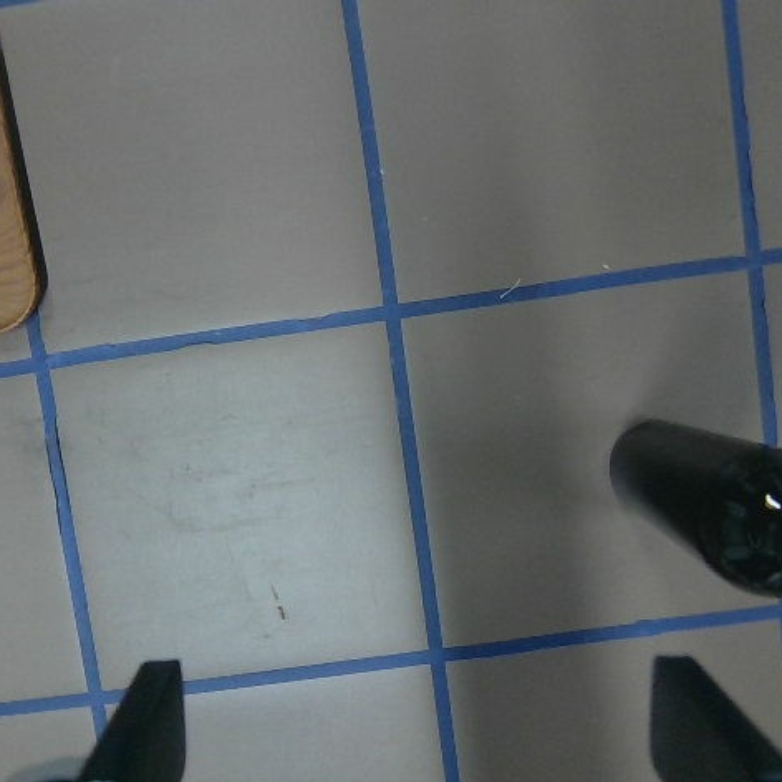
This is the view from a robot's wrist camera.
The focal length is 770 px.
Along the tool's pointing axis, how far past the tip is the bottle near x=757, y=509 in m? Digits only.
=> 0.190
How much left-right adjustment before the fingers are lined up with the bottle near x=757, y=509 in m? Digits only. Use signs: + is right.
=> 0.173
